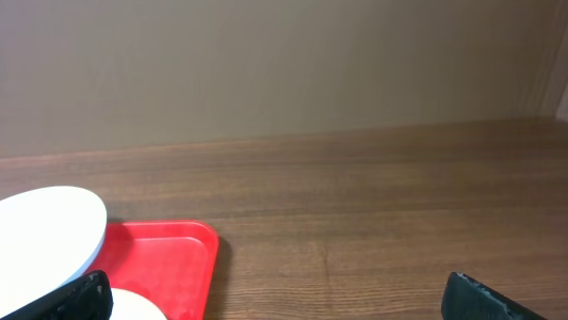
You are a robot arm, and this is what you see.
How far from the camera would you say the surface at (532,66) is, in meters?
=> Its depth is about 0.586 m.
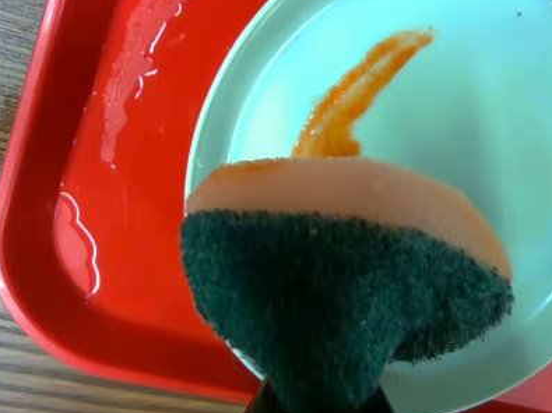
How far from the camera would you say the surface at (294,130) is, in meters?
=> Its depth is about 0.157 m.
